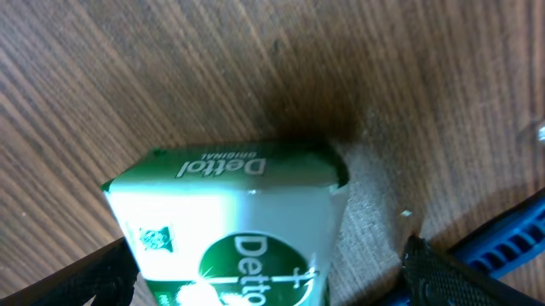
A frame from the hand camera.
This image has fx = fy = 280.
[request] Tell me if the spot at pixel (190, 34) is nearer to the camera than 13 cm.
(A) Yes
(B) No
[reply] (A) Yes
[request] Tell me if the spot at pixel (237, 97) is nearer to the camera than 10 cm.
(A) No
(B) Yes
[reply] (B) Yes
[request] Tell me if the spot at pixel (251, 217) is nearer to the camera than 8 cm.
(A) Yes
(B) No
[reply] (A) Yes
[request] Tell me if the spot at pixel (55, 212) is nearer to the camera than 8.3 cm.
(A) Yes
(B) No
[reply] (B) No
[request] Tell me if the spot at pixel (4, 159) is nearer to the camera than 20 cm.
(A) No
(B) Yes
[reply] (B) Yes
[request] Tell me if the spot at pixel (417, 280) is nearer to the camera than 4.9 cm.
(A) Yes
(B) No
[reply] (B) No
